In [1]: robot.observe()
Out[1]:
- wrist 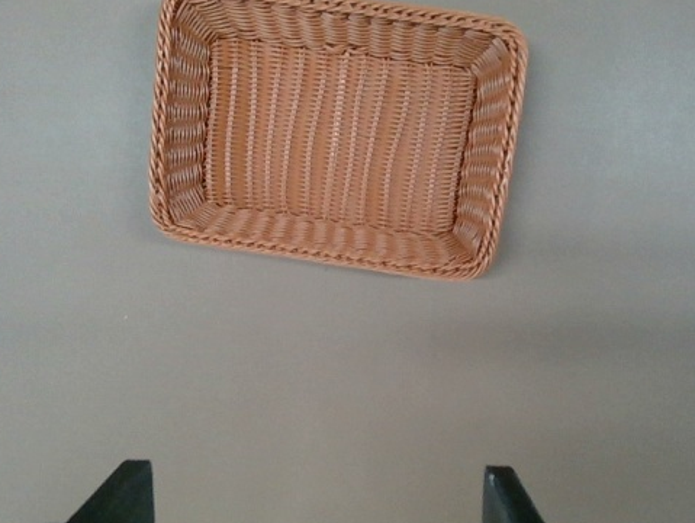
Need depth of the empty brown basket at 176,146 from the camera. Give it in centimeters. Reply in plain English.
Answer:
I'd say 57.0 centimetres.
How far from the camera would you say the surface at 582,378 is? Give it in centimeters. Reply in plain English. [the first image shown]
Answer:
It's 62.7 centimetres away.
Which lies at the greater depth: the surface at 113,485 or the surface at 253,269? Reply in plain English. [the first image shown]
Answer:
The farther one is the surface at 253,269.
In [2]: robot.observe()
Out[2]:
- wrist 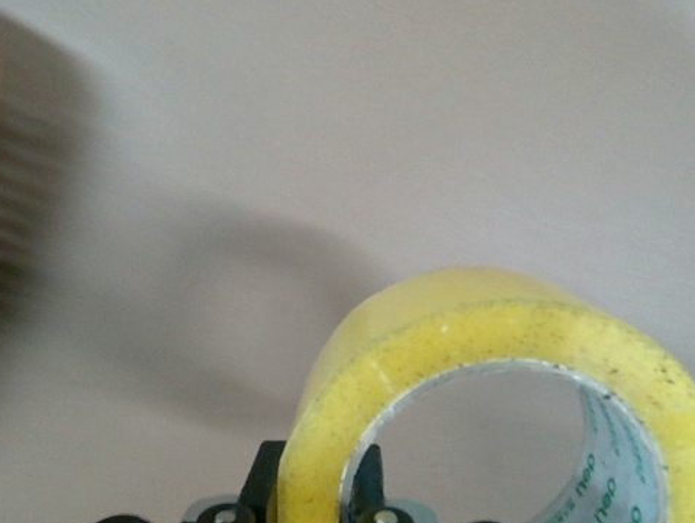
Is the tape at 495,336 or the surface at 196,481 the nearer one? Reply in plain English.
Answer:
Closer: the tape at 495,336
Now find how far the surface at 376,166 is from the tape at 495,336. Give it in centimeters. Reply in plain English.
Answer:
Around 19.8 centimetres, point to point.
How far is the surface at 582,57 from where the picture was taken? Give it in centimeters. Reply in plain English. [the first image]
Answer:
About 57.3 centimetres.
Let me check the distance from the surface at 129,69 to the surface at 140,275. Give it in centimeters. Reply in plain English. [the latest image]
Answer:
10.6 centimetres or so.
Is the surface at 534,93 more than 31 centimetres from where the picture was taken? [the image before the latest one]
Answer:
yes
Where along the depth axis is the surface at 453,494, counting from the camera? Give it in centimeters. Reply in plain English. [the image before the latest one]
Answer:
65.8 centimetres from the camera.
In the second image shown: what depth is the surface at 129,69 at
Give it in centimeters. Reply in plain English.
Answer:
Roughly 29.0 centimetres.
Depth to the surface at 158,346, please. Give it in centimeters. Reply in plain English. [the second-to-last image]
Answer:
The depth is 64.7 centimetres.
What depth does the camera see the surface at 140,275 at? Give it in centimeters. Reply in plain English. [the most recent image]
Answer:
Its depth is about 30.0 centimetres.
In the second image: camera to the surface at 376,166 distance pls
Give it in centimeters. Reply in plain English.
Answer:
30.6 centimetres from the camera.
